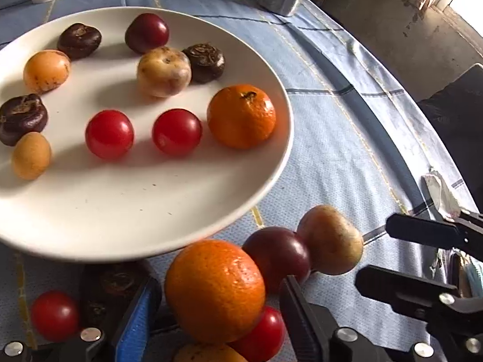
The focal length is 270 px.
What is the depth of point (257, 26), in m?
0.31
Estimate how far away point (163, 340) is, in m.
0.14
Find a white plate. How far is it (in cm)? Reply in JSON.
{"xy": [148, 204], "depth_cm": 15.5}
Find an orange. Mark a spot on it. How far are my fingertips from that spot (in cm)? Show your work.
Where the fingertips would meet: pixel (218, 286), depth ≈ 13.1 cm
Orange: pixel (241, 112), depth ≈ 15.7 cm
Forward = object depth − fingertip depth = 15.7 − 13.1 = 2.6 cm
Right of the fingertips ≈ 1.4 cm
Down from the fingertips ≈ -9.8 cm
Straight-line distance = √(forward² + right² + down²) = √(2.6² + 1.4² + (-9.8)²) = 10.2 cm
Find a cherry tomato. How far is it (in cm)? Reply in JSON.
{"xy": [108, 132], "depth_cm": 14.2}
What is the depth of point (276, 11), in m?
0.35
